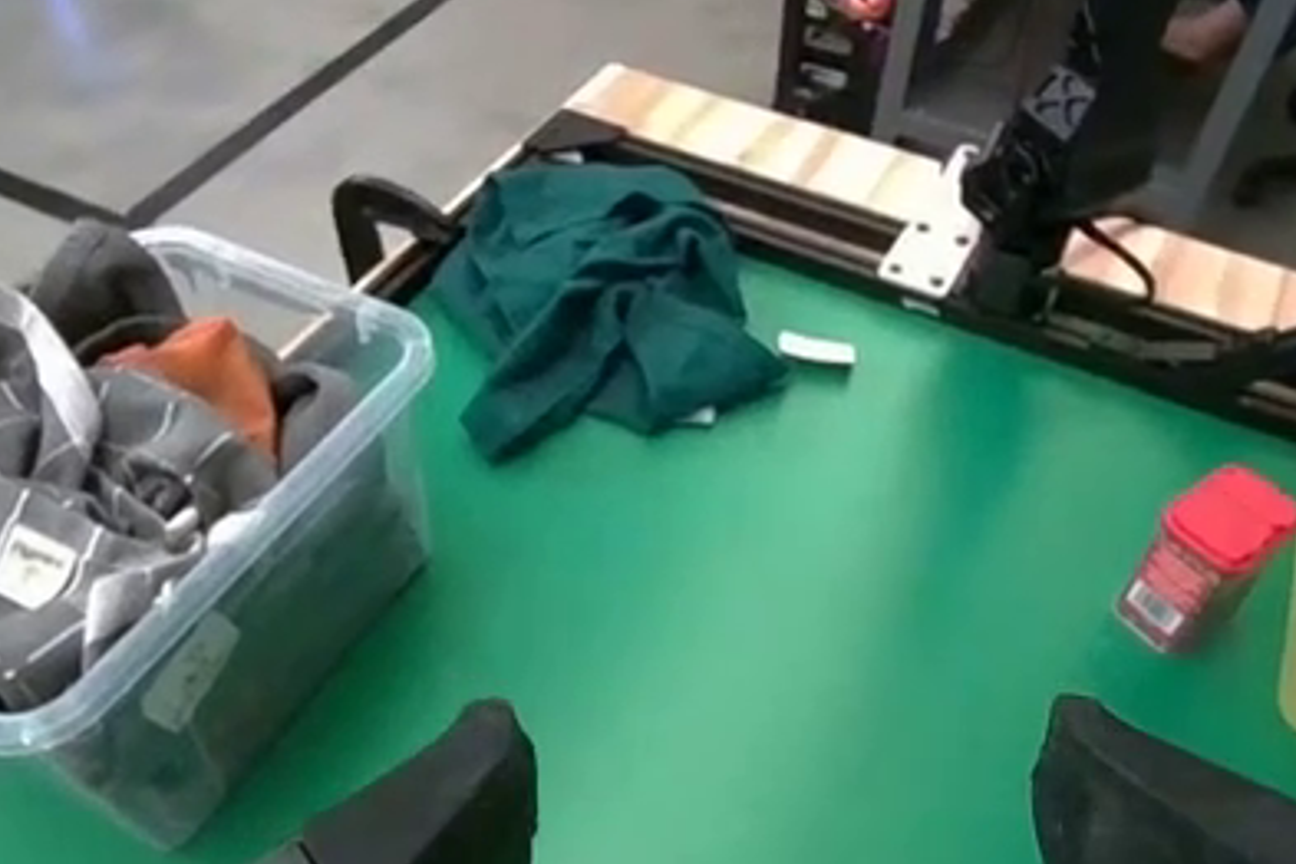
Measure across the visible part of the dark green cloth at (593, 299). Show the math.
Real size ≈ 18.6 cm
Edge pixels: (463, 326), (738, 270)
Size in pixels = √((738 − 463)² + (326 − 270)²) = 281 px
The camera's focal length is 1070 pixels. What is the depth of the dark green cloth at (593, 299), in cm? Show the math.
Depth = focal length × real size ÷ size in pixels = 1070 × 18.6 ÷ 281 = 70.8 cm
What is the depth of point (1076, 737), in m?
0.096
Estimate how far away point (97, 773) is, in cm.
41.9
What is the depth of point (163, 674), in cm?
42.1
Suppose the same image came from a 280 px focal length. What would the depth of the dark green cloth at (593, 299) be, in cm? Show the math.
Depth = focal length × real size ÷ size in pixels = 280 × 18.6 ÷ 281 = 18.5 cm
